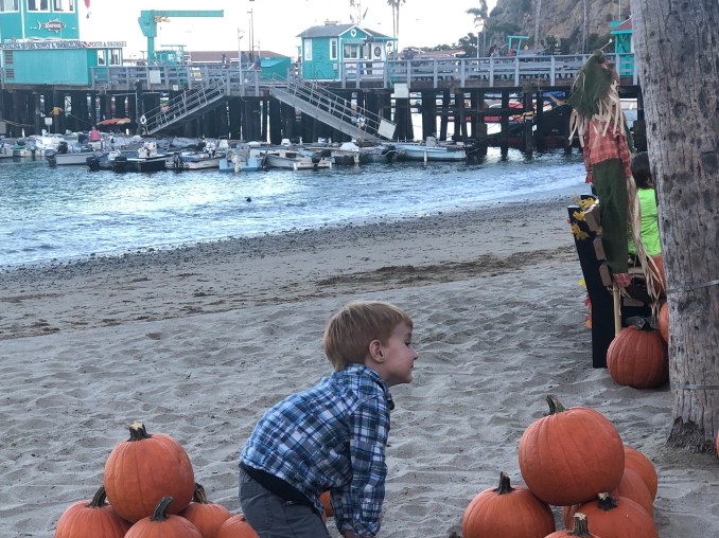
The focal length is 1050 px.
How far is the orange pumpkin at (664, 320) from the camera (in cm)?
663.7
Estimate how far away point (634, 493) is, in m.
4.723
